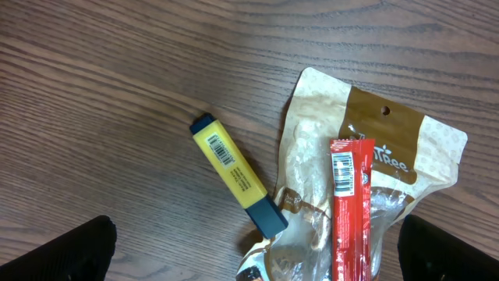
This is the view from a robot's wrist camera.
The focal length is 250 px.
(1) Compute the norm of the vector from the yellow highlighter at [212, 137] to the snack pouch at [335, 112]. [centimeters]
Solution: Around 10.1 cm.
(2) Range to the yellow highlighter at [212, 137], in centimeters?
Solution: Around 20.4 cm.
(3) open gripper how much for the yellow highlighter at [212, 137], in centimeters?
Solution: Around 2.5 cm.
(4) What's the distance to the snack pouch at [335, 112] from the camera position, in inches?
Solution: Around 8.0 in.
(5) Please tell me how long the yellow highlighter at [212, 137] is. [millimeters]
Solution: Around 116 mm.
